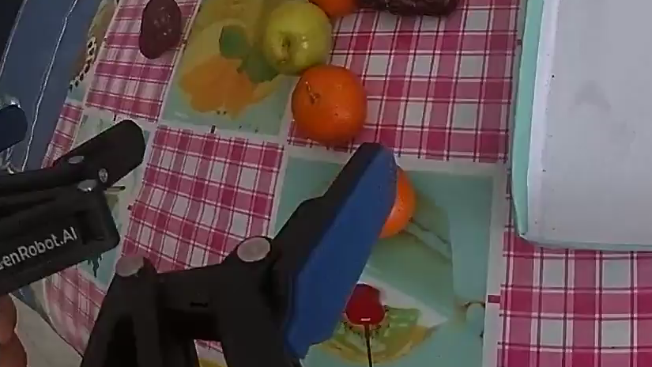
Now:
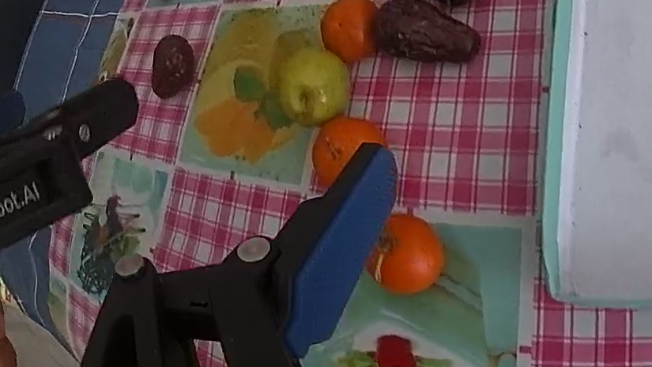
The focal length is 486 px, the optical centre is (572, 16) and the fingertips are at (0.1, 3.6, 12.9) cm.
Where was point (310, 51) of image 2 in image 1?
[294, 3]
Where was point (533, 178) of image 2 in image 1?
[505, 126]
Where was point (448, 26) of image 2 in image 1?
out of view
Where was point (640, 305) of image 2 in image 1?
[610, 249]
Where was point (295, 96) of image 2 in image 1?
[278, 43]
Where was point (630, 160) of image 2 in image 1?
[601, 110]
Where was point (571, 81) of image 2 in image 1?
[545, 36]
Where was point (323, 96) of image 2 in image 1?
[304, 42]
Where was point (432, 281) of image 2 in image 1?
[402, 228]
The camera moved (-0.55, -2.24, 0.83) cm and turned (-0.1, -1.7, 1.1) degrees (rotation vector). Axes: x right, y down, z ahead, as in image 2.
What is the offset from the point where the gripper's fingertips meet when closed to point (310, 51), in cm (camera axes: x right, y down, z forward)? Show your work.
In image 1: (294, 3)
Lens distortion: too large to triangulate
Estimated depth ≈ 21.4 cm
Right of the camera ≈ -12.9 cm
Down from the camera ≈ 1.8 cm
Offset = (right, down, depth) − fingertips = (-12.9, 1.8, 21.4) − (0.1, 3.6, 12.9) = (-13.0, -1.8, 8.5) cm
Between the fingers? no
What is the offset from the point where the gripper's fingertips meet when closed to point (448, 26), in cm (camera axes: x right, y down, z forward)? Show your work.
In image 1: out of view, so can't triangulate
Estimated depth ≈ 23.5 cm
Right of the camera = (x − centre x) × depth / focal length = (448 − 572) × 23.5 / 486 = -6.0 cm
Down from the camera = (y − centre y) × depth / focal length = (26 − 16) × 23.5 / 486 = 0.5 cm
Offset = (right, down, depth) − fingertips = (-6.0, 0.5, 23.5) − (0.1, 3.6, 12.9) = (-6.1, -3.1, 10.6) cm
Between the fingers? no
